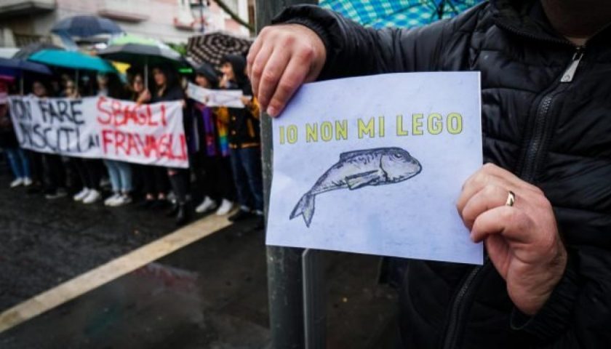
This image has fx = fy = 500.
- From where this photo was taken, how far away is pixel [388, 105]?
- It's roughly 148.3 cm from the lens.
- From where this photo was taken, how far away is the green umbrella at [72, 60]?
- It's roughly 461.3 cm from the lens.
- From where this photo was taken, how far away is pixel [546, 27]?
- It's roughly 149.7 cm from the lens.
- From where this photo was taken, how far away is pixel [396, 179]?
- It's roughly 148.4 cm from the lens.
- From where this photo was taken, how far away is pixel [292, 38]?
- It's roughly 150.8 cm from the lens.
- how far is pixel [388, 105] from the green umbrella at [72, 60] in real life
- I get 402.6 cm.
